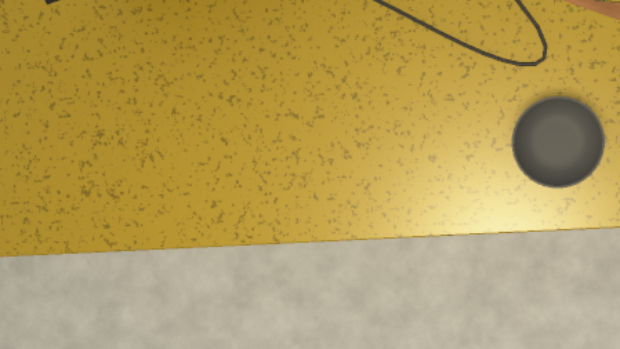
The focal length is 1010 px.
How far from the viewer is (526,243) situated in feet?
6.643

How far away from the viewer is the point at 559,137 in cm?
130.9

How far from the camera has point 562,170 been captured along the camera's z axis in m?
1.307

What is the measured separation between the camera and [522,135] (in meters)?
1.310
